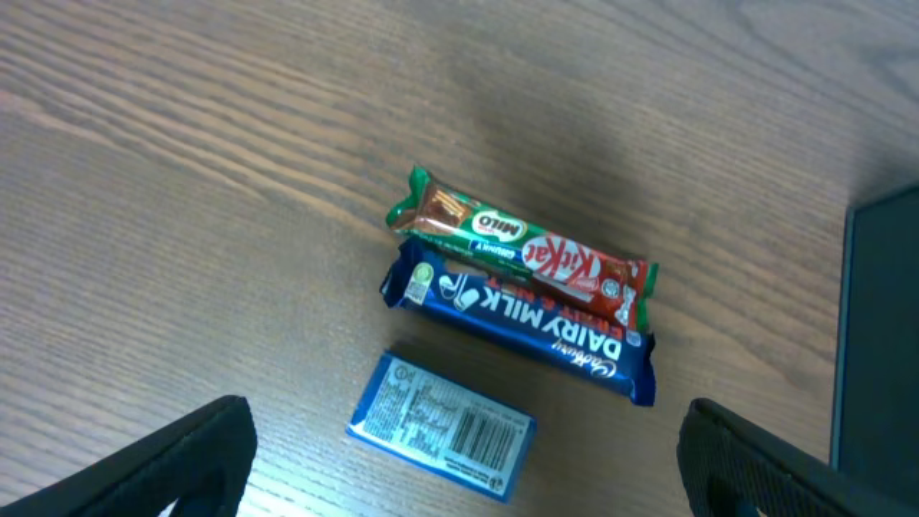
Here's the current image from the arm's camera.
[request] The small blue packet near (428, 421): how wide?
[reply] 37 mm
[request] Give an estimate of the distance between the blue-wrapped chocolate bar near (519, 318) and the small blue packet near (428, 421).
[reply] 64 mm
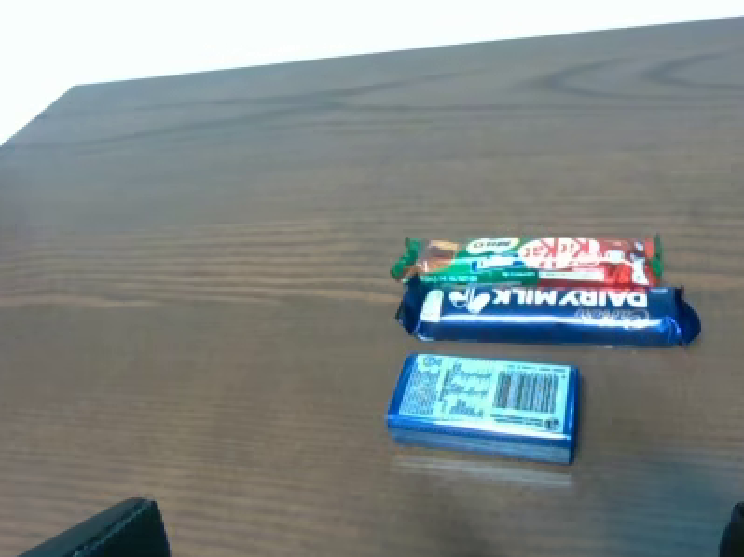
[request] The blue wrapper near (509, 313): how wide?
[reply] 26 mm
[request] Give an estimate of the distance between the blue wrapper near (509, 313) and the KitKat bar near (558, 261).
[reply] 41 mm
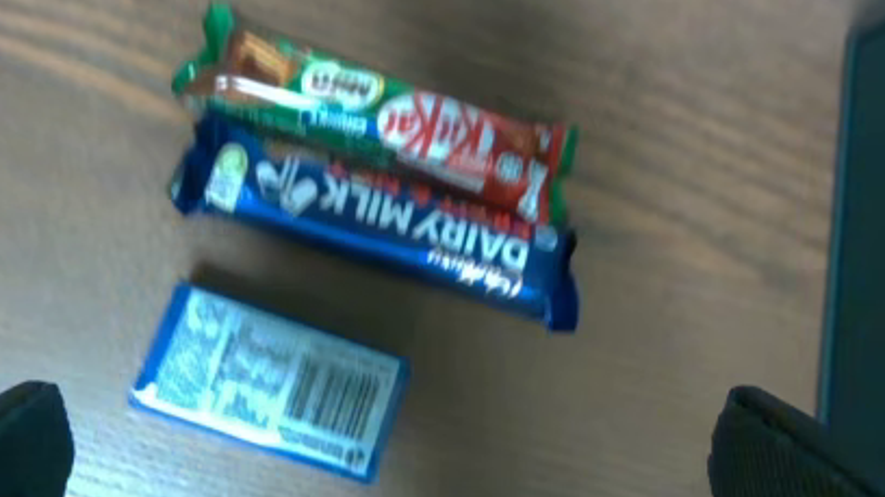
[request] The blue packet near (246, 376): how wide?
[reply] 37 mm
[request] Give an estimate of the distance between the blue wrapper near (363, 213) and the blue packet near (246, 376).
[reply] 63 mm
